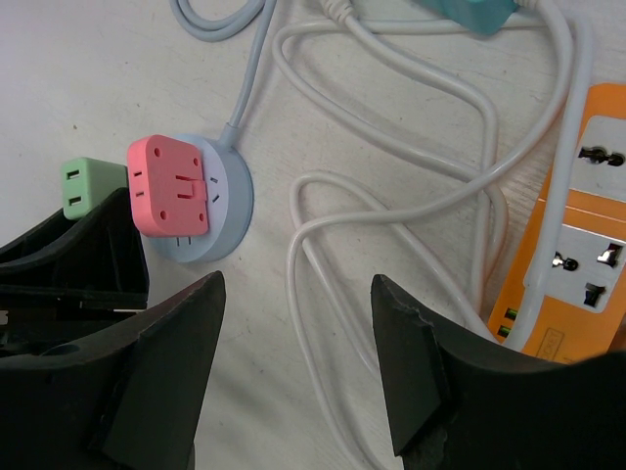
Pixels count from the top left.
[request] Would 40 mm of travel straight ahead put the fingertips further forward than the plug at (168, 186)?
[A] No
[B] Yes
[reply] A
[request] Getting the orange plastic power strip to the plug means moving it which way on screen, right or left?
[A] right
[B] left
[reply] B
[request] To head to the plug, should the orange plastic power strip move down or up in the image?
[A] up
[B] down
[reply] A
